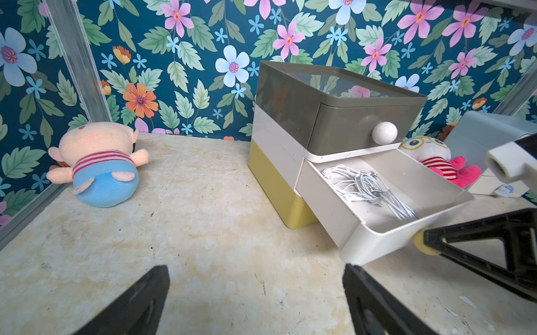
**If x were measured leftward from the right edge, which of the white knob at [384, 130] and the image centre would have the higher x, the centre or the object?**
the centre

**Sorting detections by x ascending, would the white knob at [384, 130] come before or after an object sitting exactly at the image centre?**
after

